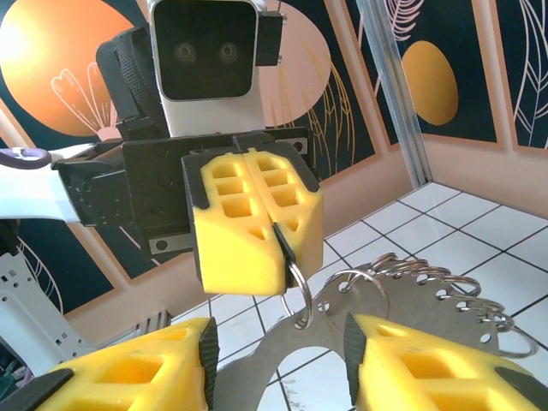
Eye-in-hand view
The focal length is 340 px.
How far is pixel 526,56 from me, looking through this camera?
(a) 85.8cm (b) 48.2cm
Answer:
(b)
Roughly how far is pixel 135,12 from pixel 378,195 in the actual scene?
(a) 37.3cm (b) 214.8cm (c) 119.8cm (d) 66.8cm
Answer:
(d)
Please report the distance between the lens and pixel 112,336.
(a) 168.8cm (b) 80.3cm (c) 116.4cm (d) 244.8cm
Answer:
(b)
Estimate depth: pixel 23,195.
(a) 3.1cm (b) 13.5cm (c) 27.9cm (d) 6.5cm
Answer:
(c)
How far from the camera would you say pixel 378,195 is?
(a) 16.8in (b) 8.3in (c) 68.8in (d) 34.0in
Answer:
(d)
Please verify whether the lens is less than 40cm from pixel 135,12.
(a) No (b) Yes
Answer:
(a)
